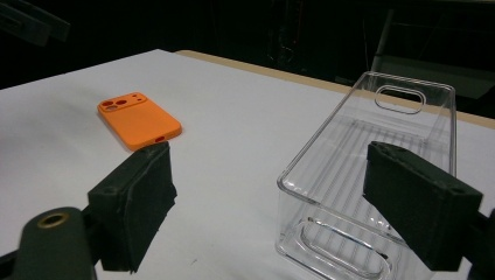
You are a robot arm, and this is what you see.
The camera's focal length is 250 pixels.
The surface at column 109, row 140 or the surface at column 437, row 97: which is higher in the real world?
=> the surface at column 437, row 97
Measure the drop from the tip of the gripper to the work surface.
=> 121 millimeters
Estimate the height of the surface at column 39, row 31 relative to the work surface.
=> 137 millimeters
